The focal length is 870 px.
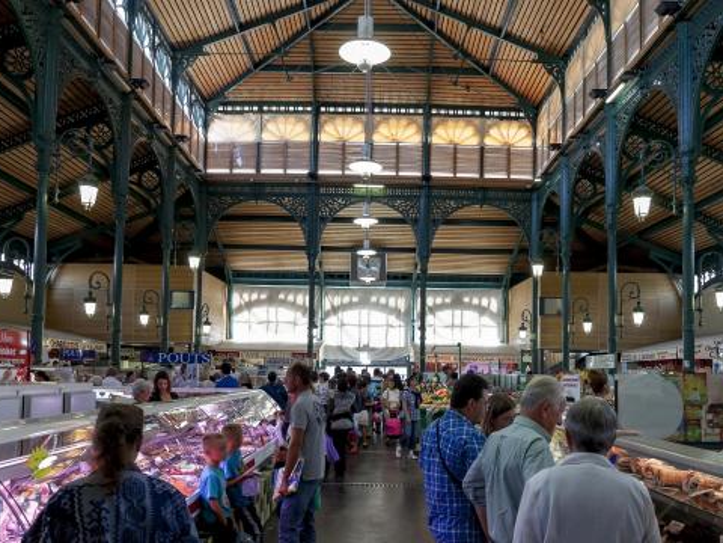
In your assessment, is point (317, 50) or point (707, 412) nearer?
point (707, 412)

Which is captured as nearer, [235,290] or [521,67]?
[521,67]

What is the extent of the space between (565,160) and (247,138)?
10.6 meters

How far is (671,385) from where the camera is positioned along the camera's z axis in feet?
23.4

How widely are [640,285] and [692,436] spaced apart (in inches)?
978

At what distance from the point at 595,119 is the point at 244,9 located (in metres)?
9.79

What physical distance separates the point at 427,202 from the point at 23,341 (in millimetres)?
16810

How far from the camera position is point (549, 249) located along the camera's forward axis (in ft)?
118

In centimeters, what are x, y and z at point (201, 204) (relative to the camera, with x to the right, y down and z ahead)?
(-518, -217, 2829)

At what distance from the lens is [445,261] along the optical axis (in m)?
39.4

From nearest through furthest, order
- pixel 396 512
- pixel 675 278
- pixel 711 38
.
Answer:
pixel 396 512, pixel 711 38, pixel 675 278

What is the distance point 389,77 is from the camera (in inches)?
1099

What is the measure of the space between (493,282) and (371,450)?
2281cm

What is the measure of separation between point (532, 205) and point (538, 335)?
448 centimetres

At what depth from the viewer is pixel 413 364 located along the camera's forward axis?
109ft

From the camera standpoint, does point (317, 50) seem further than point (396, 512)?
Yes

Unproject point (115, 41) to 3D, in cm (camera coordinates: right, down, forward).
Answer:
(-506, -472, 1805)

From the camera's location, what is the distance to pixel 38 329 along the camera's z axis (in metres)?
13.9

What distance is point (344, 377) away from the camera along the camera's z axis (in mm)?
15453

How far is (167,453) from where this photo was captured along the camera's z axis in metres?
7.18

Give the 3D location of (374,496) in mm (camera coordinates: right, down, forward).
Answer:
(184, 3211, 12406)

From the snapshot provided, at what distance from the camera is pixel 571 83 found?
75.5 ft

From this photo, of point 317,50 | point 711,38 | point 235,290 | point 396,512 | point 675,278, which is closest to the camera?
point 396,512
